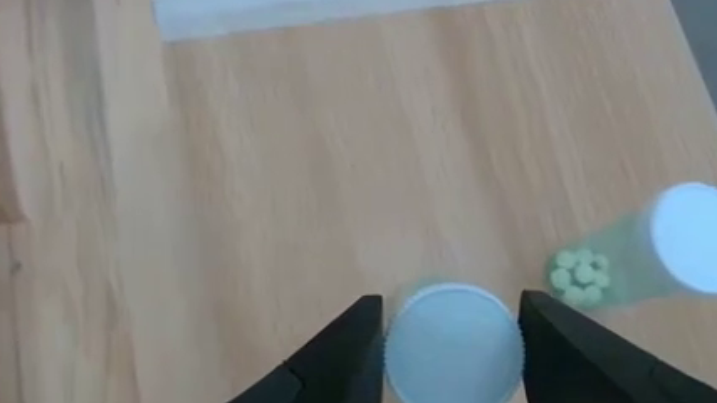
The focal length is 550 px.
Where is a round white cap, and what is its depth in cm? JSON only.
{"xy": [699, 224], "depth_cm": 12.7}
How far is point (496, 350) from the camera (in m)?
0.096
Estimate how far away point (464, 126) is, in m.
0.188
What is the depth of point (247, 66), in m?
0.180
